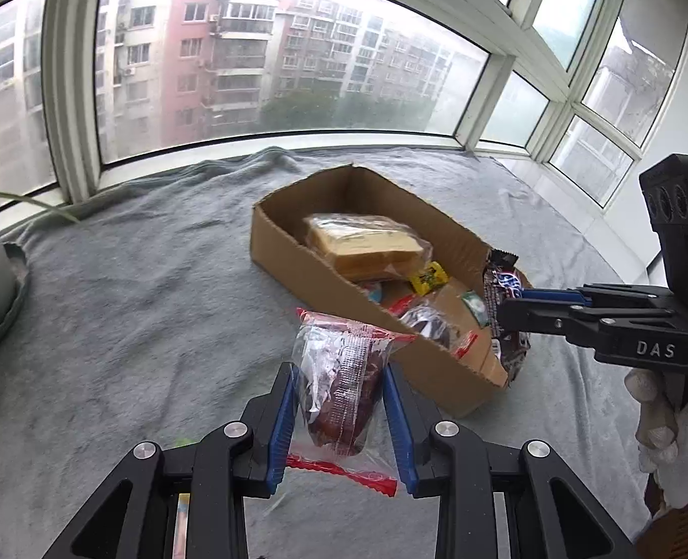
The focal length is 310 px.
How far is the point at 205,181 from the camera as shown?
1.202 ft

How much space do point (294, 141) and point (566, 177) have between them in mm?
1307

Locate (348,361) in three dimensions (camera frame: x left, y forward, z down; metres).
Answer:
(-0.002, 0.110, 0.030)

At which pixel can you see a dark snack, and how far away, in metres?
(341, 389), 0.103 metres

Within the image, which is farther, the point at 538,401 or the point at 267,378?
the point at 538,401

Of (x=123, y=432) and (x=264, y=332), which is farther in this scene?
(x=264, y=332)

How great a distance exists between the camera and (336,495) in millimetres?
169

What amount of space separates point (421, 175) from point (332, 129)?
0.188 meters

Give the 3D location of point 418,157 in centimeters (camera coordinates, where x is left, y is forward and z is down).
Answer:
(-16.0, 61.7, -26.2)

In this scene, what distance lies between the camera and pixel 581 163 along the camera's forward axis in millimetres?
1040

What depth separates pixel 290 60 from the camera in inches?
14.92

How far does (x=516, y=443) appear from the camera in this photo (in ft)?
0.731

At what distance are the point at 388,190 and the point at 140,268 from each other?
283mm

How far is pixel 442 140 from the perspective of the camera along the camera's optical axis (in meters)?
0.730

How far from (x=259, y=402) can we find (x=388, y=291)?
227 millimetres

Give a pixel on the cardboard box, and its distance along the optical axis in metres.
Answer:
(286, 254), 0.246 metres

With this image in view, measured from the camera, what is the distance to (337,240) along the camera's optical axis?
26.2 centimetres

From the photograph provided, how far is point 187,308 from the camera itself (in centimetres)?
23.6

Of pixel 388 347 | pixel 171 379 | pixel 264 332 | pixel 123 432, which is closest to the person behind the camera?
pixel 388 347
